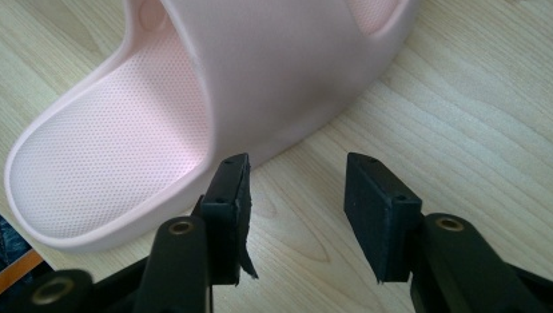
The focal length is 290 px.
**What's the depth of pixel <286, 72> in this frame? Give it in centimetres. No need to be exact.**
Approximately 12 cm.

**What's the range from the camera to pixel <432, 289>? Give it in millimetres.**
The camera is 62 mm from pixel <432, 289>.

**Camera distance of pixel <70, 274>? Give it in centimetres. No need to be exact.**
The depth is 6 cm.

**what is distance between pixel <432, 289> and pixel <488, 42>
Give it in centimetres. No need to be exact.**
Somewhere around 16 cm.

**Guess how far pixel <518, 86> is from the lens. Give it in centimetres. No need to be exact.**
It's 16 cm away.

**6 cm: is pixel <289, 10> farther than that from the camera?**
yes

